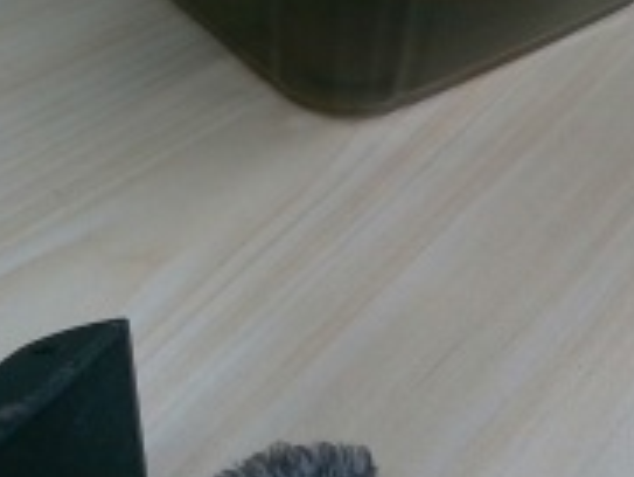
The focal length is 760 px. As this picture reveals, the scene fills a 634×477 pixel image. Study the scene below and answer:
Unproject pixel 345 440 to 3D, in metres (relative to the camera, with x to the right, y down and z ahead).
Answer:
(0.007, 0.046, 0.171)

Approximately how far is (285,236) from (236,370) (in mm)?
45

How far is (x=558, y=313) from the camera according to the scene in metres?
0.199

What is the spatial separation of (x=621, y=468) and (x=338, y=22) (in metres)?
0.147

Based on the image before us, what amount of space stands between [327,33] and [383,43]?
0.057ft

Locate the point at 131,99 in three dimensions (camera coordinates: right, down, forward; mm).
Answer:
(-56, -42, 249)

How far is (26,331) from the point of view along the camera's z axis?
18.8 cm

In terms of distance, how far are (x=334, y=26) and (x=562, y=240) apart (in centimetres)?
9.2

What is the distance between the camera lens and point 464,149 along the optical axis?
24.3cm

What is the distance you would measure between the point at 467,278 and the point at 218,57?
0.391 feet

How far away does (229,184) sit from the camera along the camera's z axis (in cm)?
22.6

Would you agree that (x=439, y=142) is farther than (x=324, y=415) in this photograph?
Yes

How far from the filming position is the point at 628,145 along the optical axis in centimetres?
25.0

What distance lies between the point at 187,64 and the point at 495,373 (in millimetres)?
147

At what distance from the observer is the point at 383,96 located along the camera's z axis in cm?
24.8

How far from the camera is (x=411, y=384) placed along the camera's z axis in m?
0.182

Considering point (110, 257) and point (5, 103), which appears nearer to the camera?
point (110, 257)

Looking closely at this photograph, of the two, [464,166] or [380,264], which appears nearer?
[380,264]

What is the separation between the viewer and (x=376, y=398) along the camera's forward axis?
179mm

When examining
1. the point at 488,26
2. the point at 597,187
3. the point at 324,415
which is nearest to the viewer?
the point at 324,415

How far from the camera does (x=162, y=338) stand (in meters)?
0.189

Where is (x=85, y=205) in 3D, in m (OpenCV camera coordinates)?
(-0.061, -0.008, 0.218)

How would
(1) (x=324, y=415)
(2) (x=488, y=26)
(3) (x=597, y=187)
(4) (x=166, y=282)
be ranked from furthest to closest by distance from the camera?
1. (2) (x=488, y=26)
2. (3) (x=597, y=187)
3. (4) (x=166, y=282)
4. (1) (x=324, y=415)
